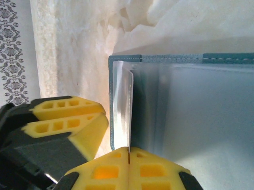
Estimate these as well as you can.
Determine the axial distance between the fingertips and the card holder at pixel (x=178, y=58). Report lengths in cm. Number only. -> 2.8
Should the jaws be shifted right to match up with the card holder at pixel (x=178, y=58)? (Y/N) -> Y
